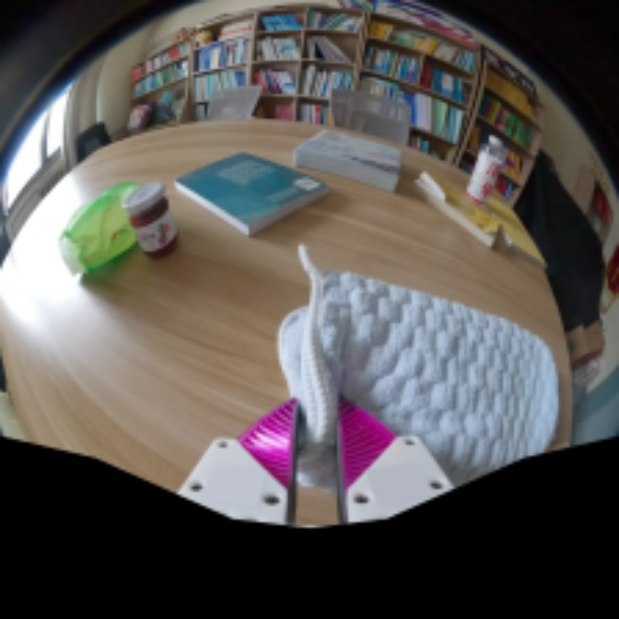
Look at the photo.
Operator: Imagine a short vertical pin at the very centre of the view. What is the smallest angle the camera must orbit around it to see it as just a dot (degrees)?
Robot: 34°
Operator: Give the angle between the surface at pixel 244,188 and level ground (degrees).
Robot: 0°
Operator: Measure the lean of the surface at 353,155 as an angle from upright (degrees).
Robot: 87°
